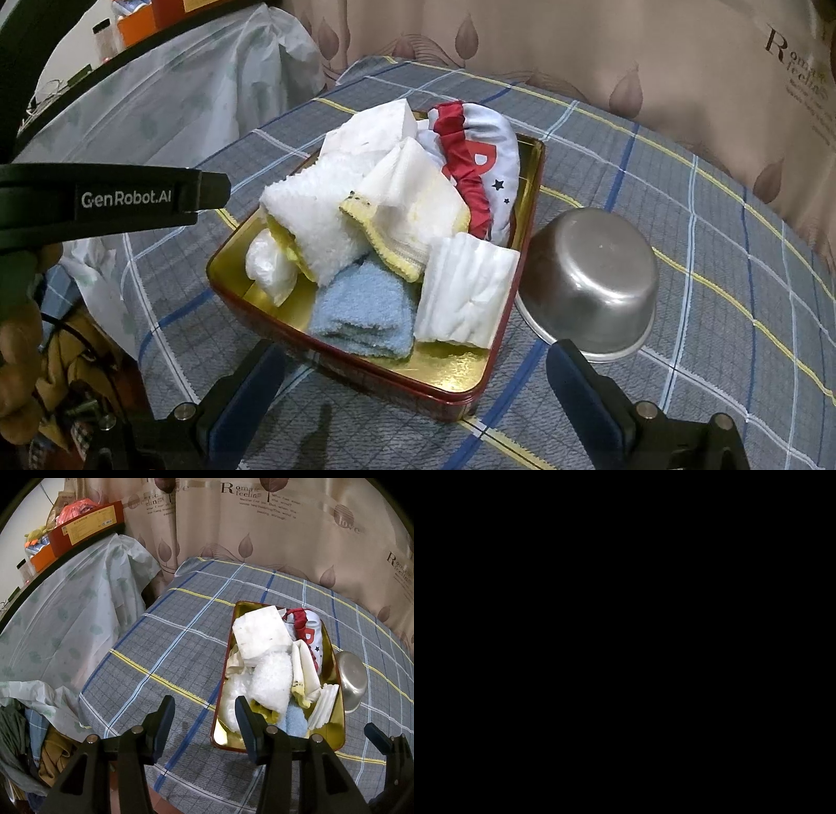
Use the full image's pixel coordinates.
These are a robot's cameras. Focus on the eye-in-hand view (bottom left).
| the white foam block at (262,633) observed depth | 0.194 m. |
| nearer the camera, the point at (237,734) or the point at (116,638) | The point at (237,734). |
| the point at (306,636) depth (from camera) | 0.210 m. |
| estimated depth of the point at (259,699) | 0.135 m. |
| measured depth of the point at (97,653) | 0.589 m. |
